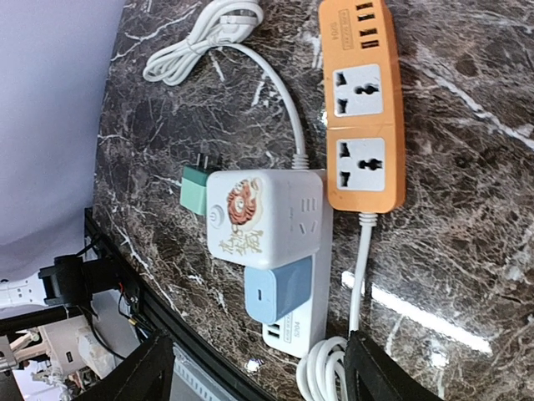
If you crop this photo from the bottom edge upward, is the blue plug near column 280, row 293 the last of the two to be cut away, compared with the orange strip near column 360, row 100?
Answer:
No.
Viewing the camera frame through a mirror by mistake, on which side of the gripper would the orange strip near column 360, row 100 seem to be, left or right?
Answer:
Left.
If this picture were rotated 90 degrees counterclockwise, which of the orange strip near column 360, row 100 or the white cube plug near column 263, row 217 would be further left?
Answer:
The orange strip.
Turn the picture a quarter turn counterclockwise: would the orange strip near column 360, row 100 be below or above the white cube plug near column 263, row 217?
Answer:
Above.
